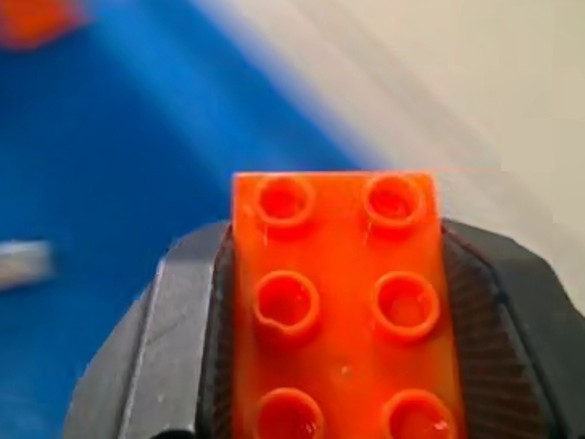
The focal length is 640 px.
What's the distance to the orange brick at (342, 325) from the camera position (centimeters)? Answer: 9 cm.
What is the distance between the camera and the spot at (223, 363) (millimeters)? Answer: I'd estimate 70 mm.
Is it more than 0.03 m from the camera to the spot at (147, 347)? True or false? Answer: true
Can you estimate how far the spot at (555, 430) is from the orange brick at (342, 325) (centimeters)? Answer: ~3 cm
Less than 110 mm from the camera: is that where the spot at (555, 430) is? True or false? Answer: true
